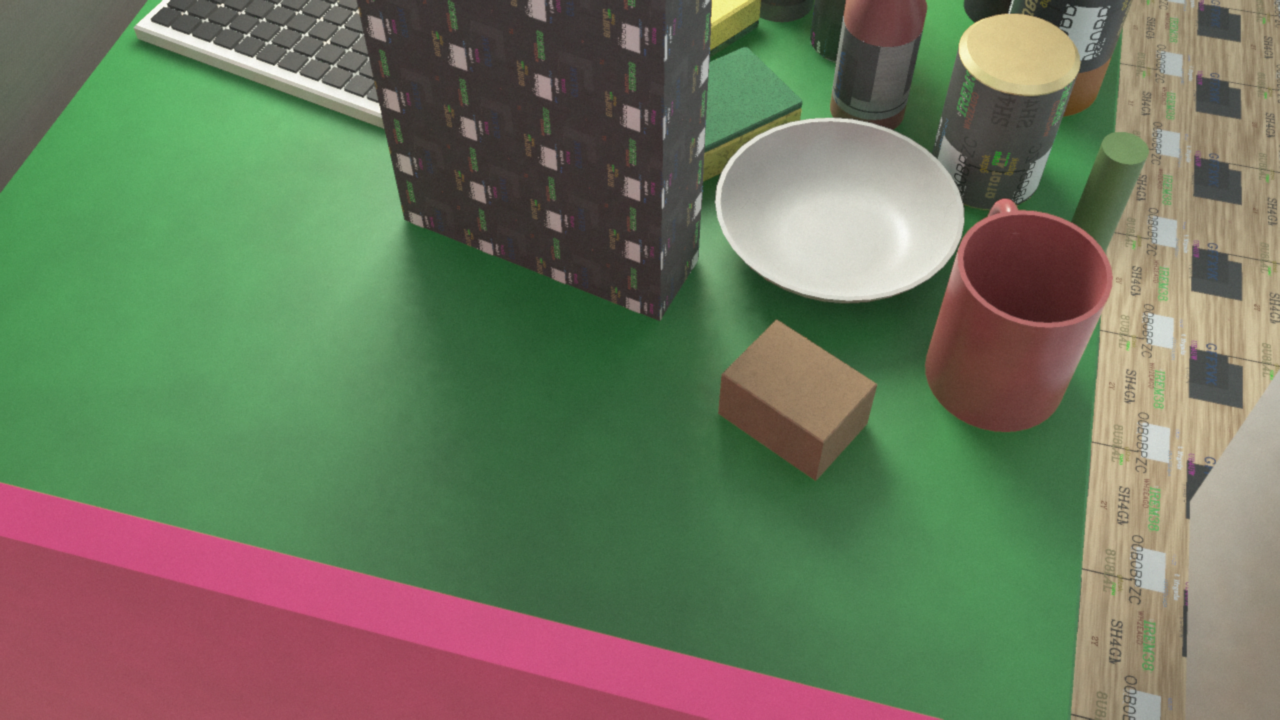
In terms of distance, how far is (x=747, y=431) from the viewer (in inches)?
30.02

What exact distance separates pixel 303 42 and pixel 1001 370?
552mm

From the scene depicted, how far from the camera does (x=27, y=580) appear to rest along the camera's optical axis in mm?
507

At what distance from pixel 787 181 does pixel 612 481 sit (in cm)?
25.5

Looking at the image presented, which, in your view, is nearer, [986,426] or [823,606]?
[823,606]

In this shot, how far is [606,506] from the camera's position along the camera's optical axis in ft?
2.416

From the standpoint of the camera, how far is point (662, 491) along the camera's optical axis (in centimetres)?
74.2

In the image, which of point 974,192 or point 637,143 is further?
point 974,192

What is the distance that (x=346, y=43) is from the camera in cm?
94.5

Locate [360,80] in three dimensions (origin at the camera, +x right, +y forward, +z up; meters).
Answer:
(-0.198, 0.921, 0.198)

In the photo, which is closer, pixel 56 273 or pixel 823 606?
pixel 823 606

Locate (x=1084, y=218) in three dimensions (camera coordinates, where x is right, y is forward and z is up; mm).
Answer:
(280, 817, 89)

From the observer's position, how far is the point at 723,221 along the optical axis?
0.817 meters

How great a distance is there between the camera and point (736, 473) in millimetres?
749

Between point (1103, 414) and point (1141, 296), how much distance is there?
20.7cm

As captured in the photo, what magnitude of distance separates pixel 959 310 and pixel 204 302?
465 mm

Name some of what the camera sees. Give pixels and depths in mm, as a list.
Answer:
- cylinder (1110, 185): 787 mm
- bowl (839, 210): 865 mm

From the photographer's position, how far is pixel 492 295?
0.827 metres
